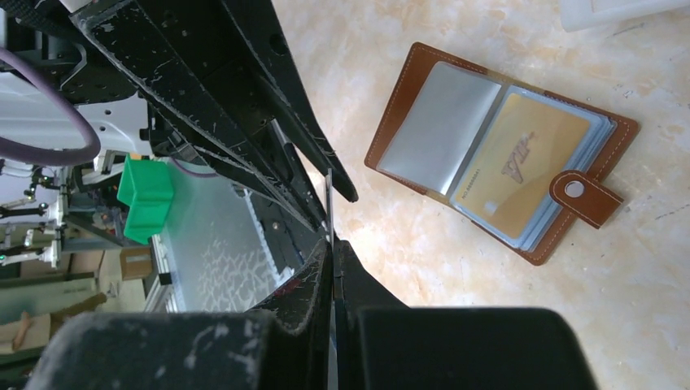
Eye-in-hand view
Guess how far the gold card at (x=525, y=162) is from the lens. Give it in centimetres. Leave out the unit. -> 23.0
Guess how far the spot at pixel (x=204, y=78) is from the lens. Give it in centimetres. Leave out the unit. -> 14.6
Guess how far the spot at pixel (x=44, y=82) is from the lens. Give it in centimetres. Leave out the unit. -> 22.4
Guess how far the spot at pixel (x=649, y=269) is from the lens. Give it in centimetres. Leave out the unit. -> 19.4
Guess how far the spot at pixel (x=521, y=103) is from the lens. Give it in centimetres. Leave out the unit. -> 23.2
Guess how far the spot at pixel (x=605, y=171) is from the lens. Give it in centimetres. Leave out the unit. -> 20.5
